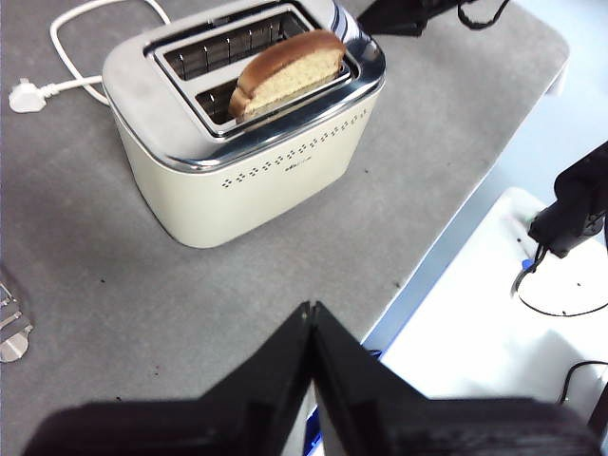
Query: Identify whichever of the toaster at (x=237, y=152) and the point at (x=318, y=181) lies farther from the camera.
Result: point at (x=318, y=181)
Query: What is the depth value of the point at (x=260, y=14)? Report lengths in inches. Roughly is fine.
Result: 17
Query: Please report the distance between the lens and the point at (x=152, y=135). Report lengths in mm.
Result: 341
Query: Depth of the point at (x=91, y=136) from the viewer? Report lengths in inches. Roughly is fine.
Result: 21
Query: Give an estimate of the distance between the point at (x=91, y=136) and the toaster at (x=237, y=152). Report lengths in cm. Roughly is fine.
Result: 29
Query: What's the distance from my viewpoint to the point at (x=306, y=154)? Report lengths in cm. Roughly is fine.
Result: 42
